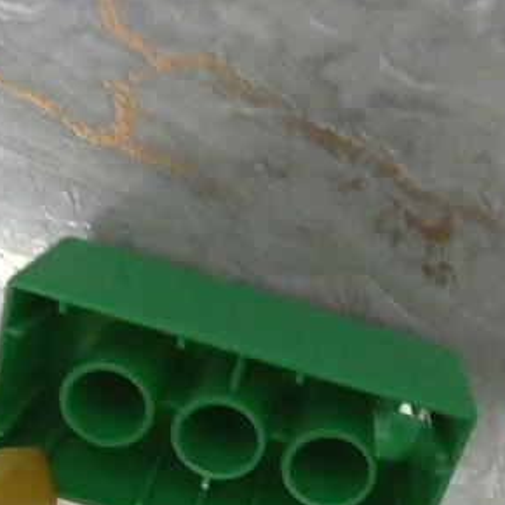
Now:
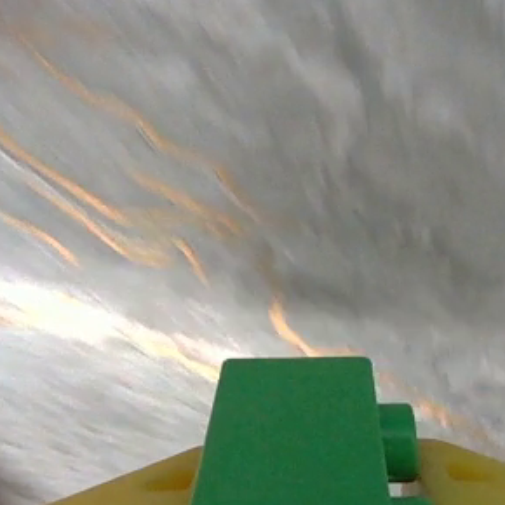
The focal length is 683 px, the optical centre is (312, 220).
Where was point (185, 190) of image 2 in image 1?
out of view
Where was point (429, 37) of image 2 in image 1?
out of view
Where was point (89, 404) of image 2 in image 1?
out of view
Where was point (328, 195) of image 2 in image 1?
out of view
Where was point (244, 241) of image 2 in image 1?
out of view
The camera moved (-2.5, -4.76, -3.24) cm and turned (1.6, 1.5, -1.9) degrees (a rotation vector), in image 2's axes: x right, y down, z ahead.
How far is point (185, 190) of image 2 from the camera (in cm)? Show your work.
In image 1: out of view, so can't triangulate
Estimated depth ≈ 12.6 cm
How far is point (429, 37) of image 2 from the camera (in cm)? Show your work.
In image 1: out of view, so can't triangulate
Estimated depth ≈ 11.7 cm
